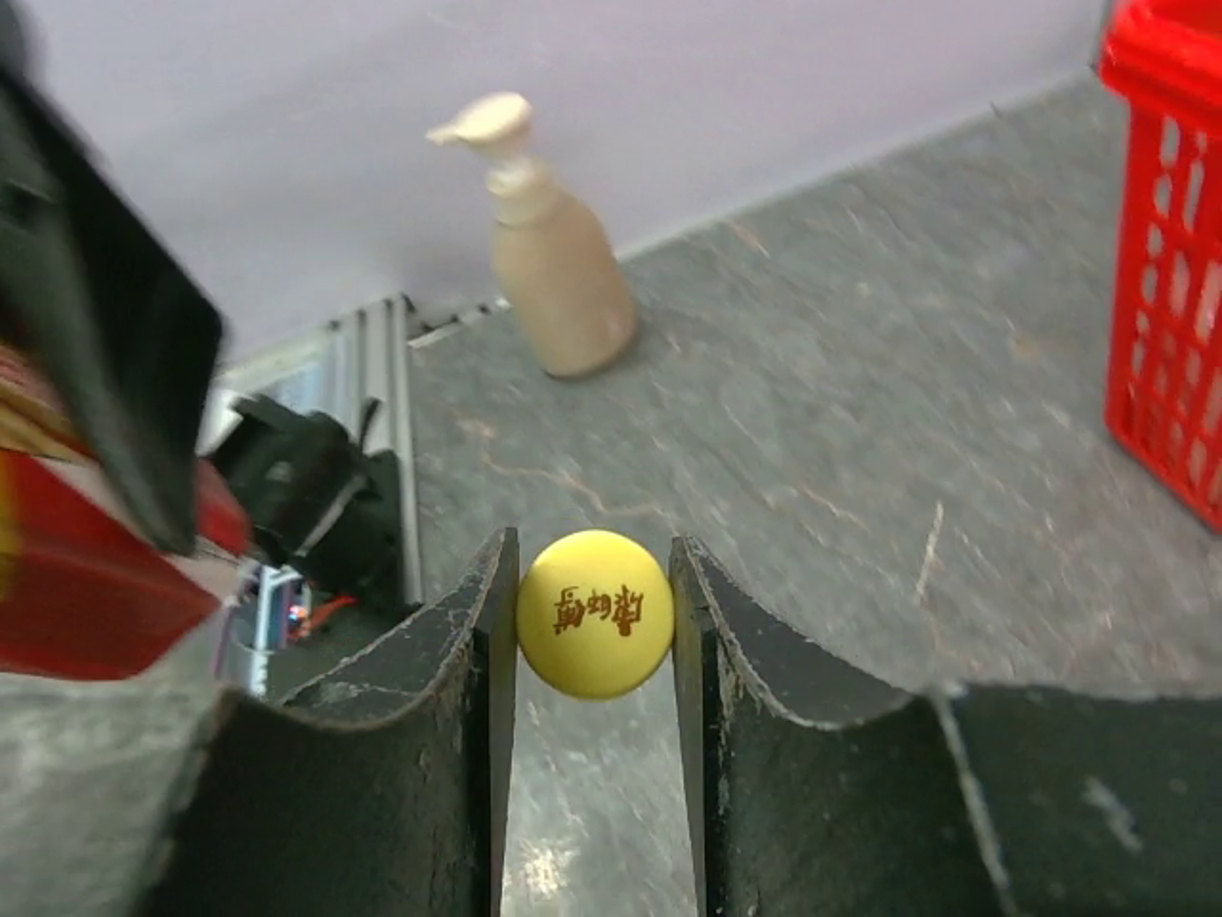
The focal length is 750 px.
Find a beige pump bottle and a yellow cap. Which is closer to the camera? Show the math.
Beige pump bottle: pixel (554, 262), depth ≈ 51.7 cm
Yellow cap: pixel (596, 602), depth ≈ 13.3 cm
Depths: 13.3 < 51.7
Closer to the camera: yellow cap
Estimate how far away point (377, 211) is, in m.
0.676
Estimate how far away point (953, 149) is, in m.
0.637
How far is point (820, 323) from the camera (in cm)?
56.0
